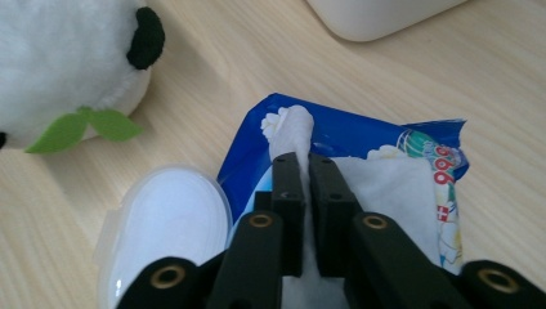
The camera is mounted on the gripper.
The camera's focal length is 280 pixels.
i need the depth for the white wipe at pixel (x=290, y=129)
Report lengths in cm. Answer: Somewhere near 11.4cm.
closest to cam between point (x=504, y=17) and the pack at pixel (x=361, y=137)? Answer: The nearer one is the pack at pixel (x=361, y=137).
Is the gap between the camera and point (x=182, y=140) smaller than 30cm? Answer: Yes
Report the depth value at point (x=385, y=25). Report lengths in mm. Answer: Maybe 199mm.
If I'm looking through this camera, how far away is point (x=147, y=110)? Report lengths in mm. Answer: Somewhere near 207mm.
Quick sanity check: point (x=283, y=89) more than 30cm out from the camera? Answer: No
